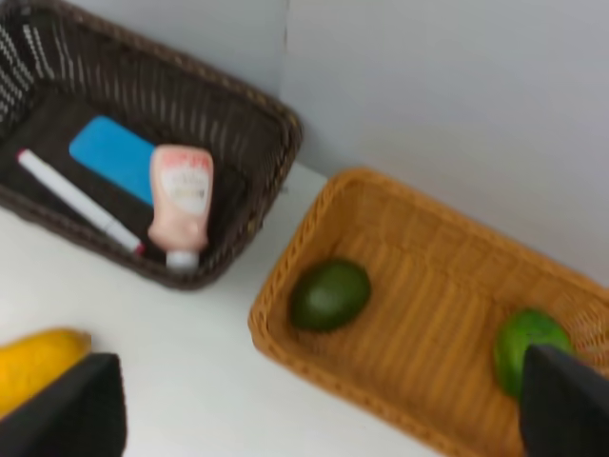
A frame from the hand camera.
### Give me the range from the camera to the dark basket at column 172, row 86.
About 53.0 cm

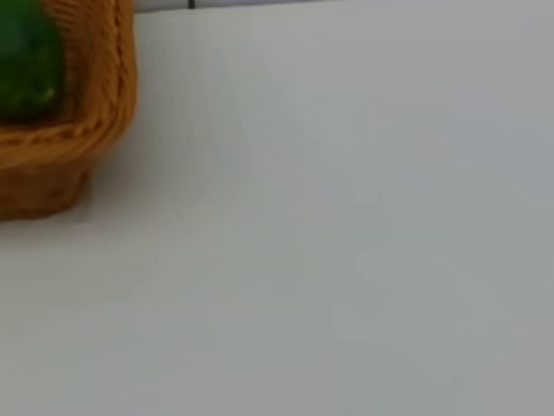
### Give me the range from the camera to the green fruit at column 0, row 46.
About 56.1 cm

